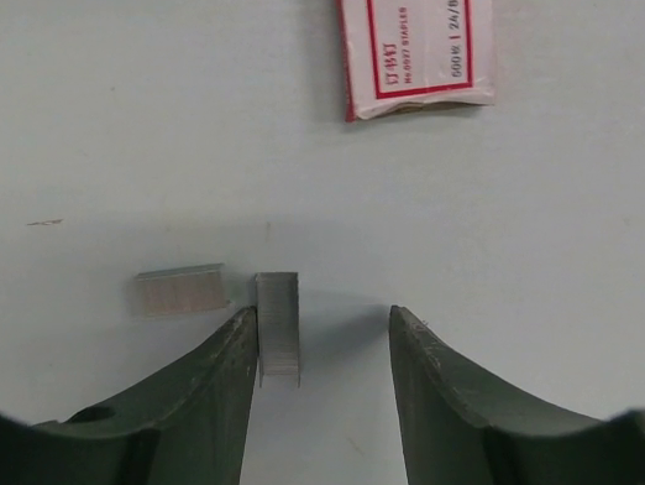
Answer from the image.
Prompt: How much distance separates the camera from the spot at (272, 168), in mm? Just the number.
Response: 142

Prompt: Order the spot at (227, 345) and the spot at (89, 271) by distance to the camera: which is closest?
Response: spot at (227, 345)

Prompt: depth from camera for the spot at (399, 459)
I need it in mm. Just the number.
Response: 173

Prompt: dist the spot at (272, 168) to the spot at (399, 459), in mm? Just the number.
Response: 112

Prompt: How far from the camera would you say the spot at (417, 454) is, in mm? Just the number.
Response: 104

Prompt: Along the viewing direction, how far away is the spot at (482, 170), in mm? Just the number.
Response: 144

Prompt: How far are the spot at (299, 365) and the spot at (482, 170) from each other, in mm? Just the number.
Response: 85

